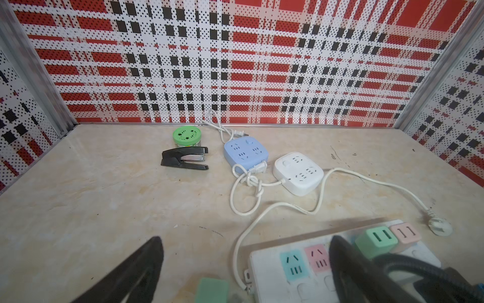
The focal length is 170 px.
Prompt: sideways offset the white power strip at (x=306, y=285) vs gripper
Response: It comes to 8.4cm right.

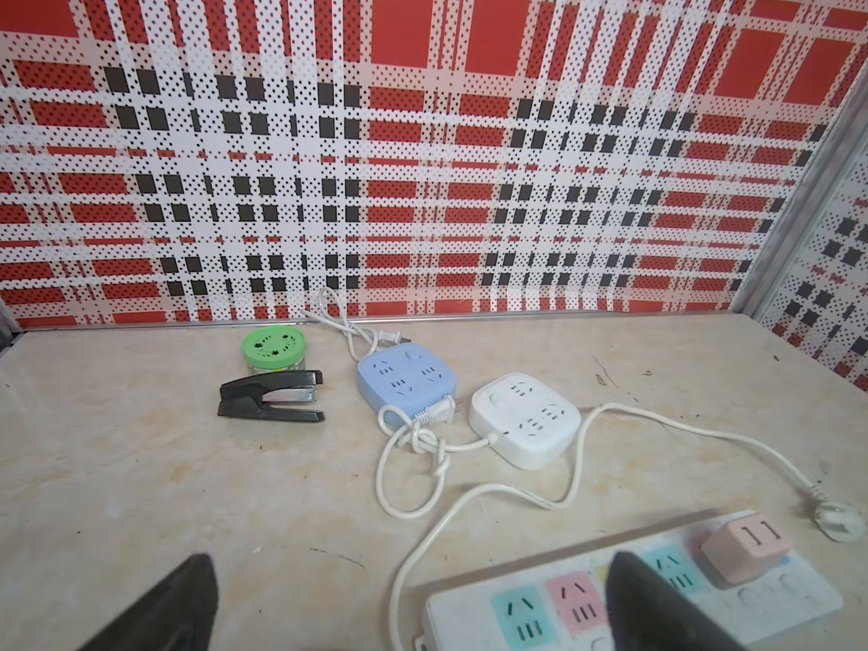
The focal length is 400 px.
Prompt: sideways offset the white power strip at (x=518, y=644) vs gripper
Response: It comes to 7.0cm right.

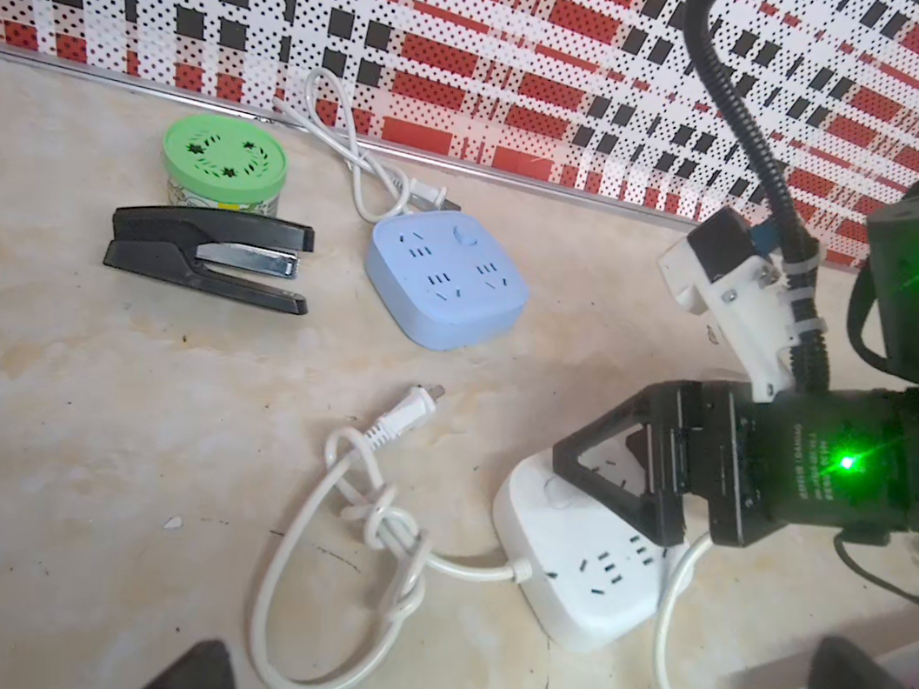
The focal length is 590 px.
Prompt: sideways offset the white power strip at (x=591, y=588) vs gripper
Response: It comes to 3.9cm right.

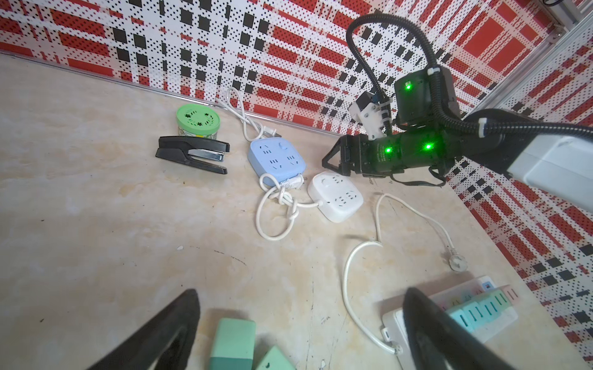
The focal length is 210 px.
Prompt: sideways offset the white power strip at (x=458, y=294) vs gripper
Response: It comes to 28.0cm right.

